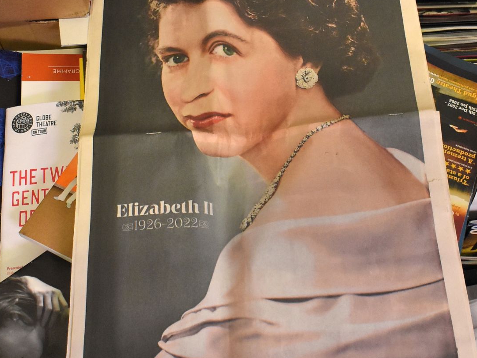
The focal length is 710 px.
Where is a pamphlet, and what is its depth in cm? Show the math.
Position in the image: (32, 170)
Endpoints: (1, 279), (53, 104)
Size in the image = √((53 - 1)² + (279 - 104)²) = 183 px
True size ≈ 20.3 cm
Distance = focal length × true size / size in the image = 710 × 20.3 / 183 = 78.8 cm
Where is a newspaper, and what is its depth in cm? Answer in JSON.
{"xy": [262, 188], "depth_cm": 71.8}
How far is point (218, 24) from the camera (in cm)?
78.4
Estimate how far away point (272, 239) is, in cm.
69.3
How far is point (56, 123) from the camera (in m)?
0.81
